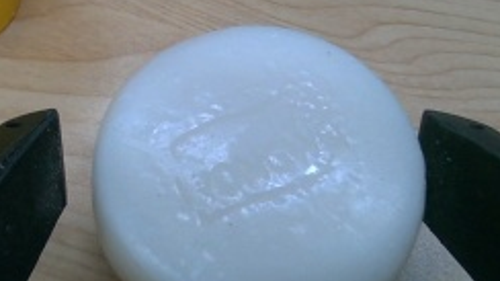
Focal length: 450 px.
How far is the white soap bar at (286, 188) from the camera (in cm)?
8.4
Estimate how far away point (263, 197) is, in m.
0.079
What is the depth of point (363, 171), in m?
0.081
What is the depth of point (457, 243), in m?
0.080
